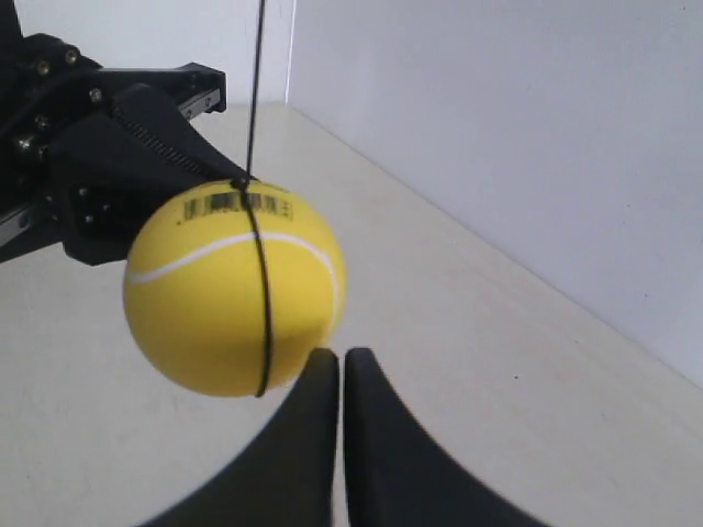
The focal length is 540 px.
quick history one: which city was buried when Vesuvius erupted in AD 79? Pompeii was buried by the eruption of Vesuvius in AD 79.
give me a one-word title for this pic Ball
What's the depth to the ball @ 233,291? The camera is 12.2cm from the ball @ 233,291.
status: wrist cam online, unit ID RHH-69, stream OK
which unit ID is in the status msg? RHH-69
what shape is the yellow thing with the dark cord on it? Round, like a sphere
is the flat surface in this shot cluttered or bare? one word Bare
